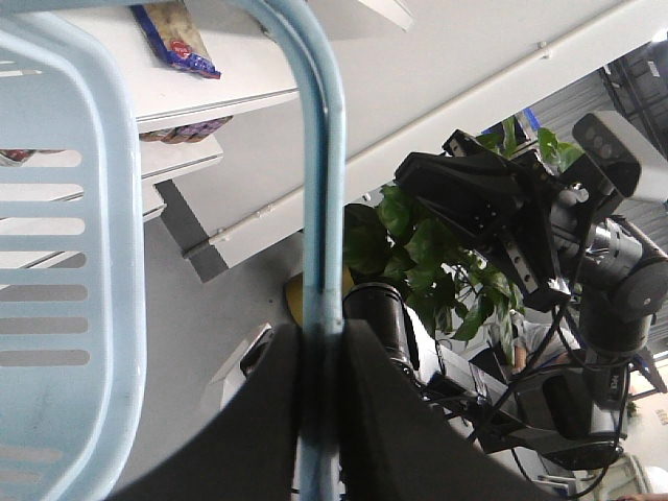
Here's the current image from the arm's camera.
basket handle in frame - Yes
